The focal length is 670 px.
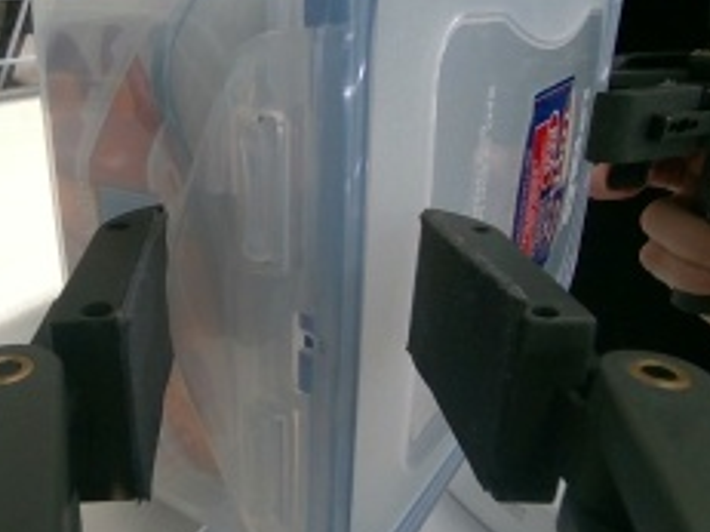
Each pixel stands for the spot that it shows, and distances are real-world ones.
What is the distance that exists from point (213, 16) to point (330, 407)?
7.6 centimetres

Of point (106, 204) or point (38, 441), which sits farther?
point (106, 204)

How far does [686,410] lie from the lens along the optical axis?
0.08 m

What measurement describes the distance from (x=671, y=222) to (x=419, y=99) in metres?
0.22

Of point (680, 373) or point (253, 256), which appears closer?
point (680, 373)

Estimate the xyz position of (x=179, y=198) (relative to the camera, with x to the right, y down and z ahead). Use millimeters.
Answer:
(-38, -15, 140)

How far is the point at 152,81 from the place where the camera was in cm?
13.4

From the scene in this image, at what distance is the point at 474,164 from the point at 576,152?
0.306ft

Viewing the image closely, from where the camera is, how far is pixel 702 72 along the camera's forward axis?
0.30 meters

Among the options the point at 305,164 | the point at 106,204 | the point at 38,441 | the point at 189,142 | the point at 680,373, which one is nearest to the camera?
the point at 38,441

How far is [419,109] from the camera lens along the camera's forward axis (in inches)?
5.68

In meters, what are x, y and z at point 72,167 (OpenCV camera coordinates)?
(-0.071, -0.025, 0.160)

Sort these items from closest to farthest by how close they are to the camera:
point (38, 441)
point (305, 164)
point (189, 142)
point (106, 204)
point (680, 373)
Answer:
1. point (38, 441)
2. point (680, 373)
3. point (305, 164)
4. point (189, 142)
5. point (106, 204)

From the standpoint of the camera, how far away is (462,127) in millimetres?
176

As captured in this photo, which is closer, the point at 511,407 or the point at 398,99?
the point at 511,407

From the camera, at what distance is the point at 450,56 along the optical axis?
15.9cm

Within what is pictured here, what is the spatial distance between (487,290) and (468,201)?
94mm

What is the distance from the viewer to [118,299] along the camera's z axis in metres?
0.08

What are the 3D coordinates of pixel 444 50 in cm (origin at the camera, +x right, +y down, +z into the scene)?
(1.9, -4.7, 15.3)

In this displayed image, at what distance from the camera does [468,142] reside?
0.594 ft

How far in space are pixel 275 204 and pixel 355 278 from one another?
2.0 cm

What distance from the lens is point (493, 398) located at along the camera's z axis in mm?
91

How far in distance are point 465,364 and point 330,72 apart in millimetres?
48
